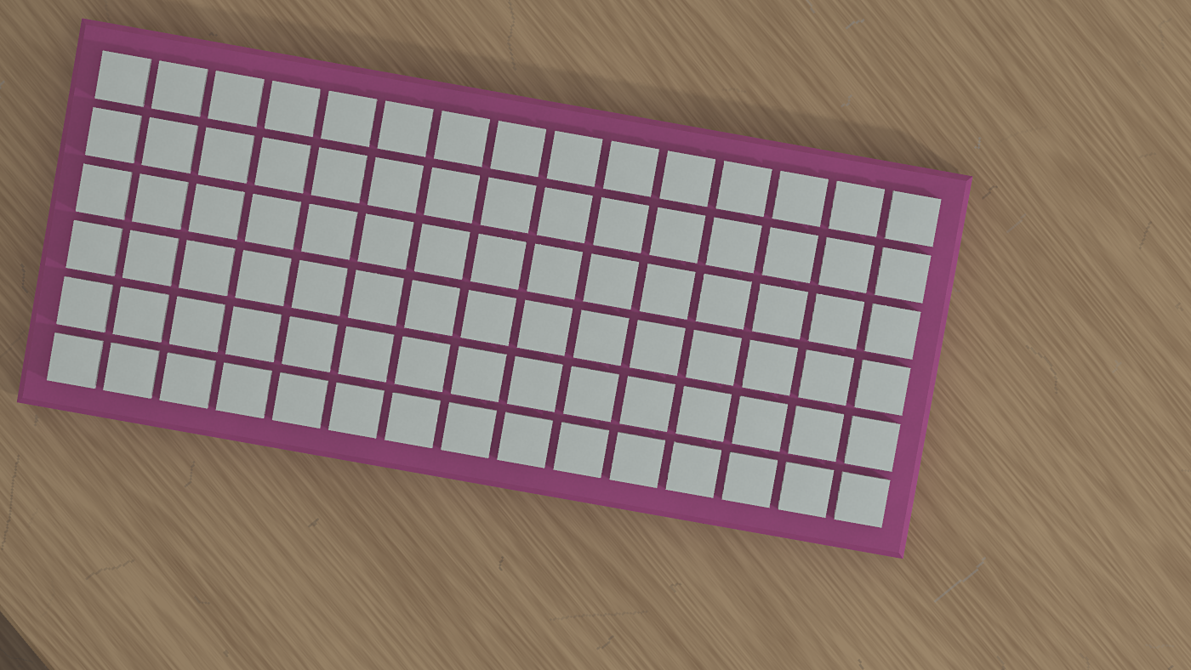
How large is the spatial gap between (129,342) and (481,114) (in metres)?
0.140

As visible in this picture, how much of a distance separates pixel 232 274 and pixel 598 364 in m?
0.125

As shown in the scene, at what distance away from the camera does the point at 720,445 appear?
3.346 ft

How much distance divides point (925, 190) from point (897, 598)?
139mm

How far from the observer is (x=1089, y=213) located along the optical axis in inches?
40.58

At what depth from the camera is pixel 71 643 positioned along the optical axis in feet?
3.402

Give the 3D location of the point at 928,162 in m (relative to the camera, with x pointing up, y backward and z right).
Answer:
(0.058, -1.030, 0.112)

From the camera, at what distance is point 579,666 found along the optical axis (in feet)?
3.403

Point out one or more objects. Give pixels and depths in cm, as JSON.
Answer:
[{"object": "keyboard", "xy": [493, 288], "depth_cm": 101.8}]

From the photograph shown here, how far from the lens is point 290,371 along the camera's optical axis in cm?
101.9

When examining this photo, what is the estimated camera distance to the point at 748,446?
3.346 feet

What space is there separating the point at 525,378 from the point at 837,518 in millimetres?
114

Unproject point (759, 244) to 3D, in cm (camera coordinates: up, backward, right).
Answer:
(3.0, -101.7, 5.4)

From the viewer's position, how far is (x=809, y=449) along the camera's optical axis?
1.017 meters

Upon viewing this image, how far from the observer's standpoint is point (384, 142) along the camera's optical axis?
39.87 inches
